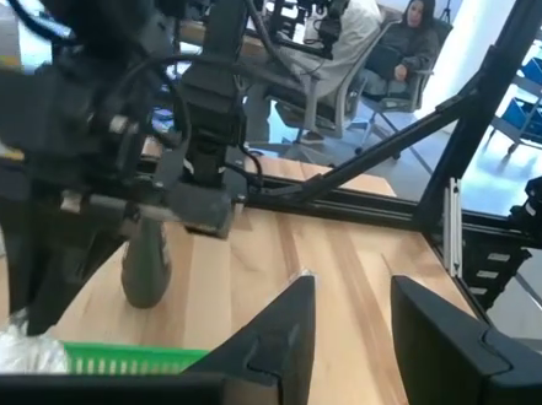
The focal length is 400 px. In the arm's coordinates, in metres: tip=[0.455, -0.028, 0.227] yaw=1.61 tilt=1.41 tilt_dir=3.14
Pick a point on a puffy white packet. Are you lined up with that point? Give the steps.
Puffy white packet: pixel (15, 354)
Going straight down, the gripper lands: below the picture
Error right in the picture ≈ -0.142 m
Error up in the picture ≈ 0.058 m
Picture right, in the arm's axes = (cos(yaw), sin(yaw)) = (cos(1.61), sin(1.61)) = (-0.039, 0.999)
Picture up, in the arm's axes = (-sin(yaw), cos(yaw)) = (-0.999, -0.039)
Move = error right · picture right + error up · picture up = -0.142 · (-0.039, 0.999) + 0.058 · (-0.999, -0.039) = (-0.052, -0.144) m
New position = tip + move = (0.455, -0.028) + (-0.052, -0.144) = (0.403, -0.172) m
Distance to move = √((-0.052)² + (-0.144)²) = 0.153 m
Lined up (within 0.02 m)? 0.153 ≥ 0.02, so no
